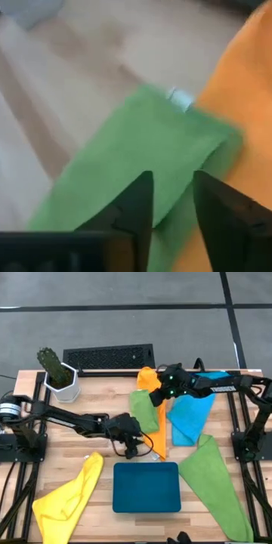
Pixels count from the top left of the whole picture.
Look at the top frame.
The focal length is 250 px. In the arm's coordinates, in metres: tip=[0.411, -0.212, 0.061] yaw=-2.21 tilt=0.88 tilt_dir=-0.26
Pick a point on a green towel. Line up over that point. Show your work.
Green towel: pixel (134, 143)
Going straight down, the gripper lands at: (206, 204)
Offset right in the image ≈ -0.041 m
Offset up in the image ≈ 0.039 m
Image right, in the arm's axes = (cos(yaw), sin(yaw)) = (cos(-2.21), sin(-2.21)) = (-0.597, -0.803)
Image up, in the arm's axes = (-sin(yaw), cos(yaw)) = (0.803, -0.597)
Move = offset right · image right + offset up · image up = -0.041 · (-0.597, -0.803) + 0.039 · (0.803, -0.597) = (0.056, 0.010) m
Goal = tip + move = (0.411, -0.212) + (0.056, 0.010) = (0.467, -0.202) m
Length of the move = √(0.056² + 0.010²) = 0.057 m
Lined up before moving (within 0.02 m)? 0.057 ≥ 0.02, so no
